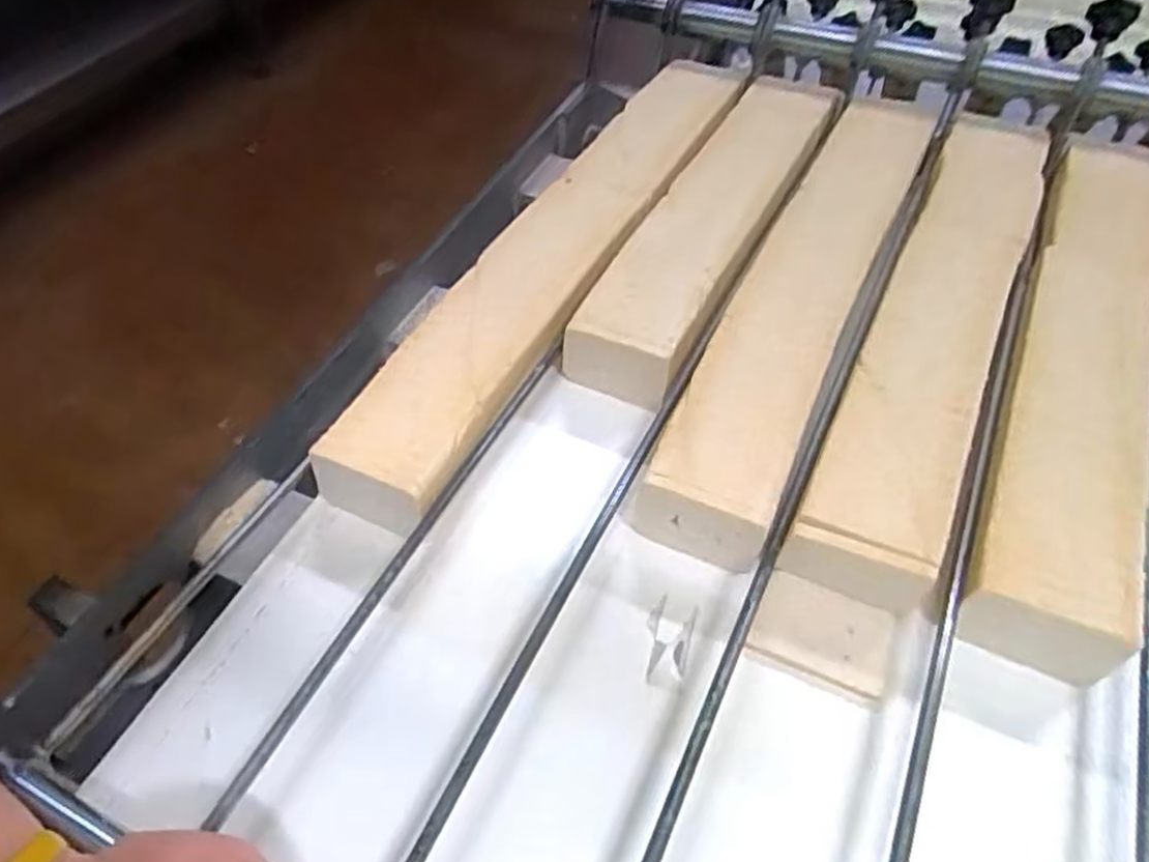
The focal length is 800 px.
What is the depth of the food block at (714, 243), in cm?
62.9
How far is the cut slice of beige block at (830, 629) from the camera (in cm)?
44.6
